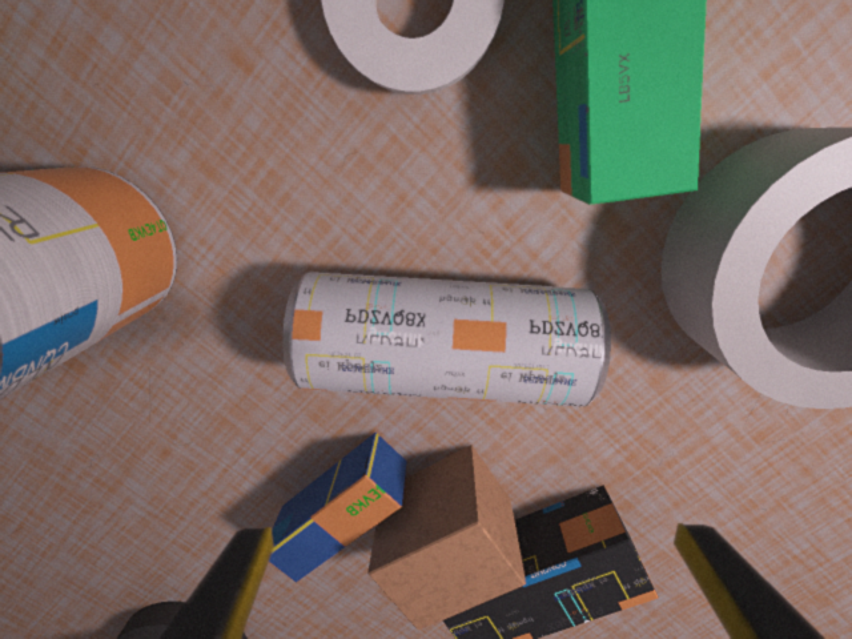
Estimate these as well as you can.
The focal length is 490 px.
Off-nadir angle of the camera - 21 degrees
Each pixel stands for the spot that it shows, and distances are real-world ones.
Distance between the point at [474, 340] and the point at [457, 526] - 90 mm
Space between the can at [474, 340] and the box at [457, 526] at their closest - 47 mm
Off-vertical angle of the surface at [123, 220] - 0 degrees
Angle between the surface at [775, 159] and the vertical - 0 degrees
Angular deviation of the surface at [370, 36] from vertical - 90 degrees
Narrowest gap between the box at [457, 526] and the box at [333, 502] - 6 mm
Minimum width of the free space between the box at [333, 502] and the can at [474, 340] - 42 mm
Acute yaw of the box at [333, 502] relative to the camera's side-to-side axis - 42 degrees
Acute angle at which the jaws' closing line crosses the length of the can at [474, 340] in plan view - 3 degrees
